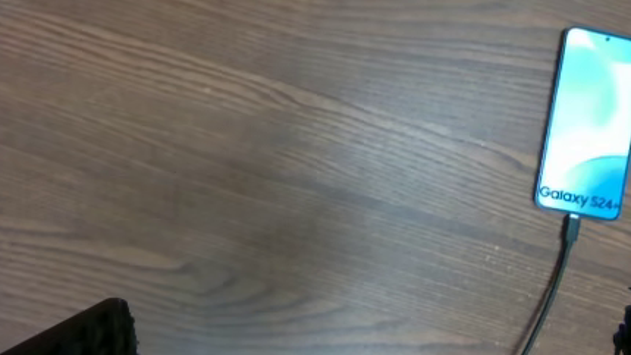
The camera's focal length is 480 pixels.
> Determine whether the phone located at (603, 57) is positioned to the right of the gripper in the frame.
yes
> Distance from the jaw tips to the phone along the approach axis? Answer in a sentence.
Along the tool axis, the phone sits beyond the tool tip by 0.330 m.
